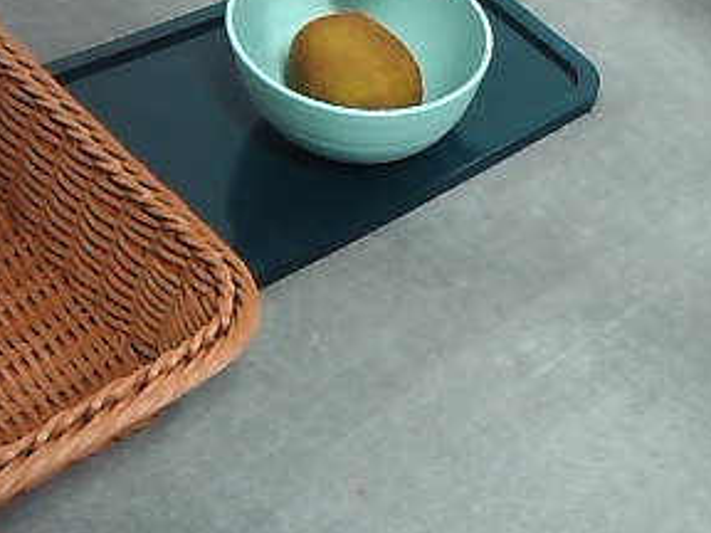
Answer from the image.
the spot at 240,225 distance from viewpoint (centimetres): 51.2
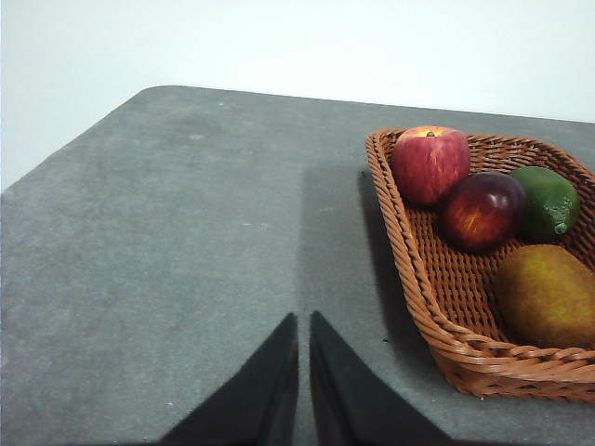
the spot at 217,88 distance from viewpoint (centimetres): 70.6
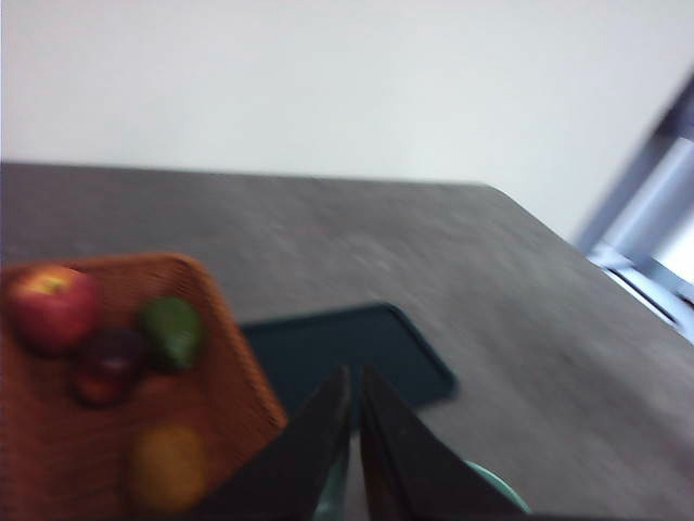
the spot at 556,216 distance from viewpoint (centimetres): 153.3
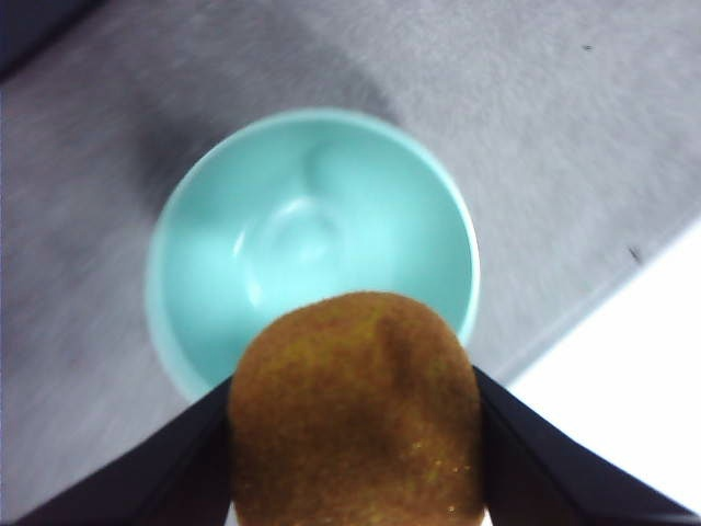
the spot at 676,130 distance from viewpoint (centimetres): 25.9
